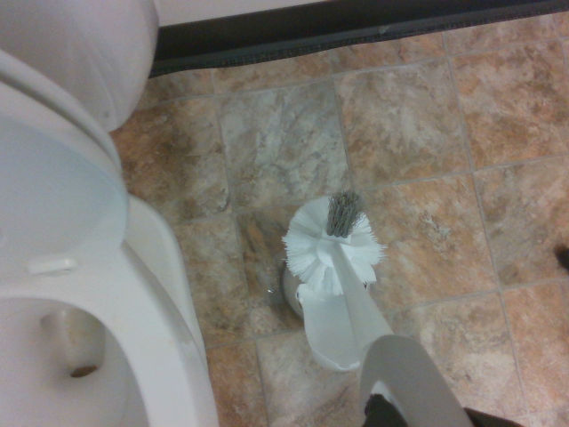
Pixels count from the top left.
the spot at pixel (x=133, y=288) camera depth (millimetres): 485
the spot at pixel (x=464, y=40) camera depth (millimetres): 959
the spot at pixel (x=452, y=174) camera depth (millimetres): 910
the spot at pixel (x=476, y=62) camera depth (millimetres): 953
the spot at pixel (x=252, y=310) camera depth (millimetres): 855
the spot at pixel (x=220, y=251) camera depth (millimetres): 869
the spot at pixel (x=364, y=185) depth estimate (millimetres): 900
the spot at pixel (x=133, y=288) / the spot at pixel (x=476, y=62) distance (millimetres): 739
